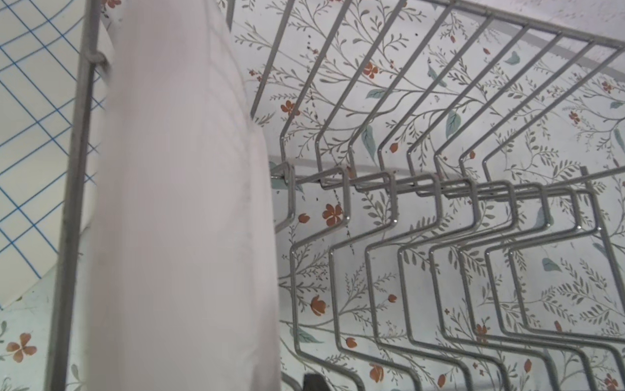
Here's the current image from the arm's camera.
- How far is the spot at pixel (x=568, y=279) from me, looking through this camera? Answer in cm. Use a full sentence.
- The range from the camera to the spot at pixel (x=568, y=279) is 33.3 centimetres.
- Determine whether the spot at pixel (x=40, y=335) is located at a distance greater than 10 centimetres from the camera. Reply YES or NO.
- YES.
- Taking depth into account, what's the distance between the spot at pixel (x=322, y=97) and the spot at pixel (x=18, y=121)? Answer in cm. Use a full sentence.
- The spot at pixel (x=18, y=121) lies at a distance from the spot at pixel (x=322, y=97) of about 20.5 centimetres.
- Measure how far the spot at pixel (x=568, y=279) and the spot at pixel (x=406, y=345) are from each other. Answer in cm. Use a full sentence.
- The straight-line distance between the spot at pixel (x=568, y=279) and the spot at pixel (x=406, y=345) is 18.7 centimetres.
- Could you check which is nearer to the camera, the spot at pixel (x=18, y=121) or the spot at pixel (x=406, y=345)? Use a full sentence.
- Depth-wise, of the spot at pixel (x=18, y=121) and the spot at pixel (x=406, y=345), the nearer is the spot at pixel (x=18, y=121).
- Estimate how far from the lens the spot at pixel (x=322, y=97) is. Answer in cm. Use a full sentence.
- The distance from the camera to the spot at pixel (x=322, y=97) comes out to 27.1 centimetres.
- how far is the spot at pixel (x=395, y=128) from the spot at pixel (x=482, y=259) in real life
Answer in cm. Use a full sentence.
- The 3D distance between the spot at pixel (x=482, y=259) and the spot at pixel (x=395, y=128) comes to 12.3 centimetres.
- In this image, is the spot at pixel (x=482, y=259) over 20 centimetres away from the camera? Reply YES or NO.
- YES.
